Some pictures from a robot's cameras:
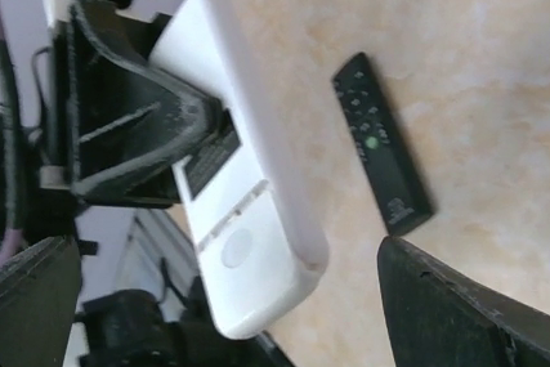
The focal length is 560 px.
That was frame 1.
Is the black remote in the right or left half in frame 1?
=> Right.
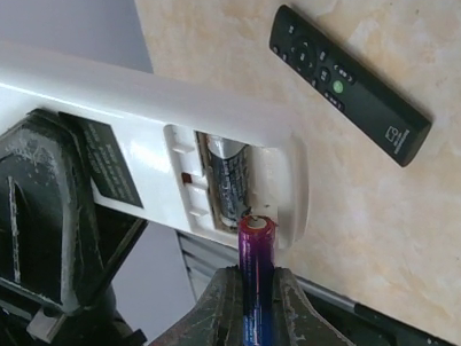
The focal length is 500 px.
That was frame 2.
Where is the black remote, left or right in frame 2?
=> Right.
